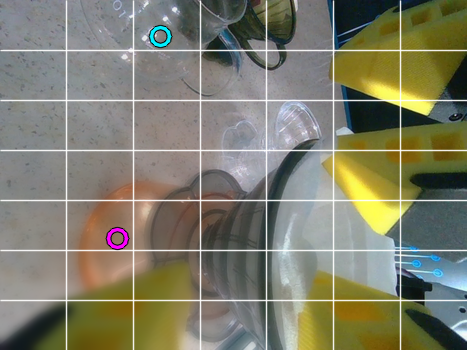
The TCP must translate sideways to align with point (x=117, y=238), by 9.2 centimetres left.
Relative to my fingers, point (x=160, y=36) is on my left.
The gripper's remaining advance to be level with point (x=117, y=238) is 10.3 centimetres.
